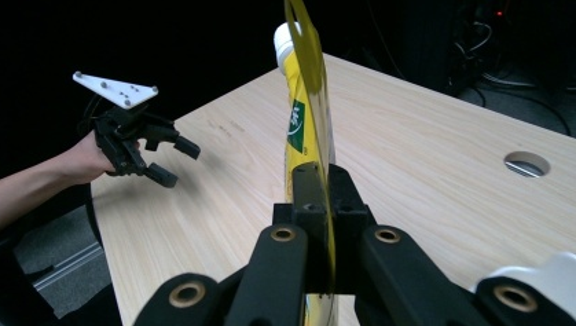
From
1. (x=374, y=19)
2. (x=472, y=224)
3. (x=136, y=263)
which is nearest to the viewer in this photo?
(x=472, y=224)

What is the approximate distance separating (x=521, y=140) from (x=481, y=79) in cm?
140.9

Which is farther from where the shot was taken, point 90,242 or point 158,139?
point 90,242

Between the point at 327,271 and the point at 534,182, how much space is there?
41.6 centimetres

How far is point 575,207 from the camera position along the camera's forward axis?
1.108ft

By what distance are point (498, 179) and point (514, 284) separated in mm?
400

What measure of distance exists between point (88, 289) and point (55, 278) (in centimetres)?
19.5

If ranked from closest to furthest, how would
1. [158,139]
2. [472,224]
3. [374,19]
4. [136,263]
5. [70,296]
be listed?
[472,224], [136,263], [158,139], [70,296], [374,19]

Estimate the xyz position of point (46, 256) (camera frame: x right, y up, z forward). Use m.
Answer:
(-1.086, -0.420, 1.328)

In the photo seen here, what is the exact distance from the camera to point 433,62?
1.39m

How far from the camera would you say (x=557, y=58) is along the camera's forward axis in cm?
132.0

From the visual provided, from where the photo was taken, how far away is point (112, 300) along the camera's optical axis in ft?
1.54

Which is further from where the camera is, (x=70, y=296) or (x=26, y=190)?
(x=70, y=296)

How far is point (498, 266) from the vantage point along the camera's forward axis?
30.7 centimetres

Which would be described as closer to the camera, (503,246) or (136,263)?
(503,246)

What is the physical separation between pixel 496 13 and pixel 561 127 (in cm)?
61.3

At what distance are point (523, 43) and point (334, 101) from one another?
1446 mm

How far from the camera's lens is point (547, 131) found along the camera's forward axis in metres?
0.43

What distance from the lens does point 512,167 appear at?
402 millimetres

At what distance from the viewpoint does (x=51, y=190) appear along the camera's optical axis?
1.442 feet

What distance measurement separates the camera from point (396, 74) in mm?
1560

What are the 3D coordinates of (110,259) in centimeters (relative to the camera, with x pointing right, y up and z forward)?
(-25.0, -13.6, 41.7)

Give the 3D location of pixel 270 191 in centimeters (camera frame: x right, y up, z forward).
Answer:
(-2.6, -4.3, 44.7)
